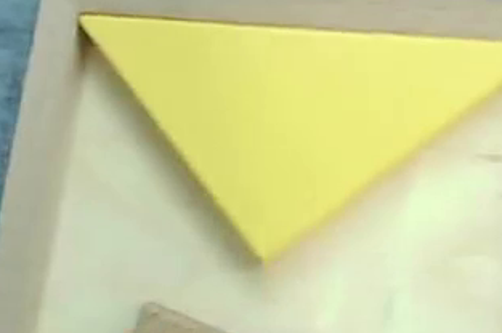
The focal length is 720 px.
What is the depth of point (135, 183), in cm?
16.0
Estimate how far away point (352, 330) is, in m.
0.144
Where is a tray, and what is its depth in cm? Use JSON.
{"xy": [23, 242], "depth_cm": 15.7}
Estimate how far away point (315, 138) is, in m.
0.144
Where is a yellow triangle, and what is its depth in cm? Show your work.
Location: (297, 130)
Endpoints: (300, 235), (314, 29)
Size in pixels = √((314 − 300)² + (235 − 29)²) = 206 px
Real size ≈ 4.3 cm
Depth = focal length × real size / size in pixels = 720 × 4.3 / 206 = 15.0 cm
